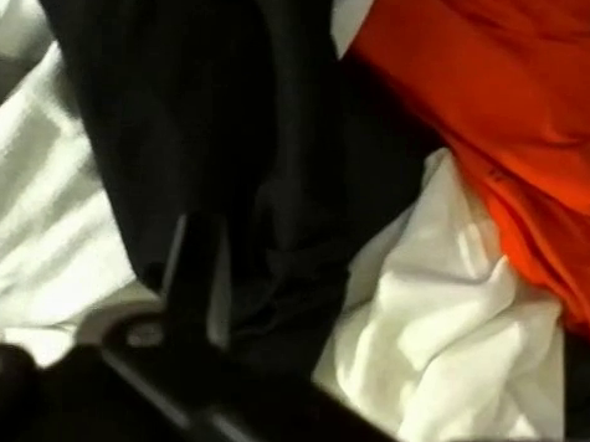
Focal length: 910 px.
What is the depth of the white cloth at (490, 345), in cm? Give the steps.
Real span ≈ 16.0 cm
Endpoints: (362, 253), (564, 398)
Span in the image = √((564 - 362)² + (398 - 253)²) = 249 px
Distance from the camera = focal length × real span / span in the image = 910 × 16.0 / 249 = 58.5 cm
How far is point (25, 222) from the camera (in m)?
0.505
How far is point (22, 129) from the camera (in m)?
0.477
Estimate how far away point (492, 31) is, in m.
0.574
